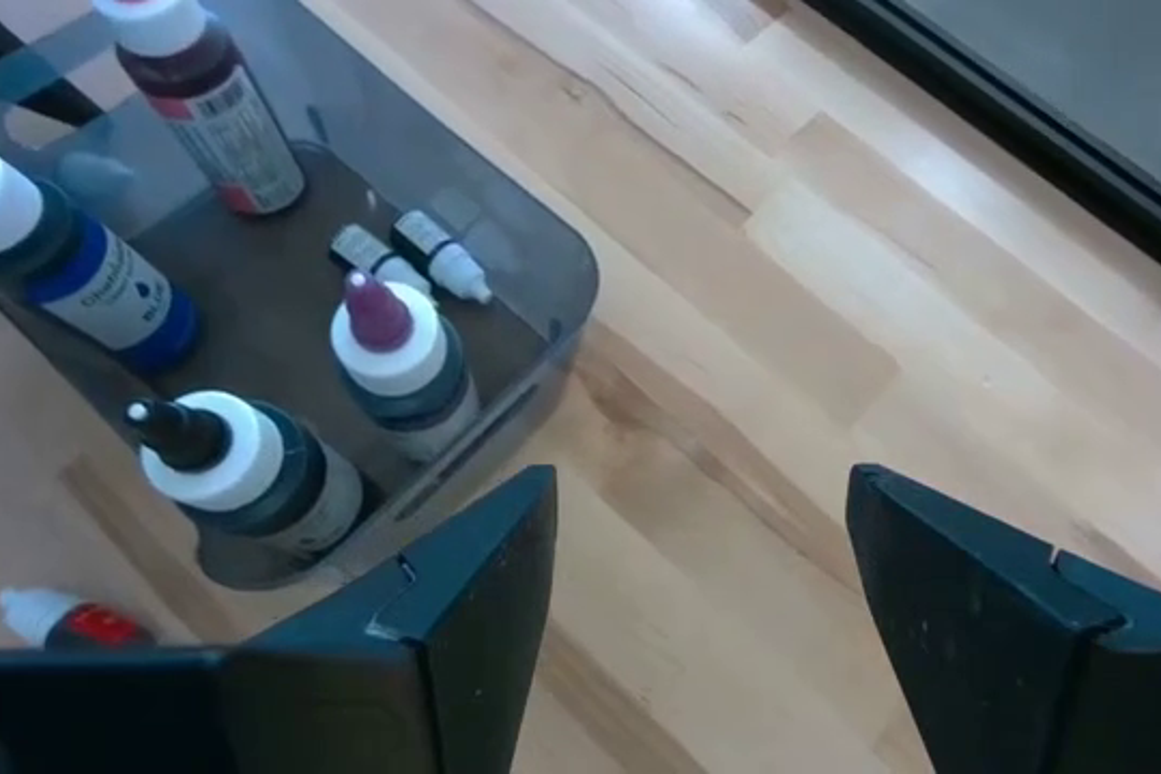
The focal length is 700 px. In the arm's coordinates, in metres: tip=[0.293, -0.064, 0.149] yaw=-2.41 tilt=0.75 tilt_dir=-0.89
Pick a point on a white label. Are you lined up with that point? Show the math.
White label: pixel (119, 304)
Where the gripper would land, going straight down: (660, 603)
Error right in the picture ≈ -0.183 m
Error up in the picture ≈ 0.088 m
Picture right, in the arm's axes = (cos(yaw), sin(yaw)) = (cos(-2.41), sin(-2.41)) = (-0.744, -0.668)
Picture up, in the arm's axes = (-sin(yaw), cos(yaw)) = (0.668, -0.744)
Move = error right * picture right + error up * picture up = -0.183 * (-0.744, -0.668) + 0.088 * (0.668, -0.744) = (0.195, 0.057) m
Target = tip + move = (0.293, -0.064) + (0.195, 0.057) = (0.488, -0.007) m
Length of the move = sqrt(0.195^2 + 0.057^2) = 0.203 m
Lined up (within 0.02 m)? 0.203 >= 0.02, so no
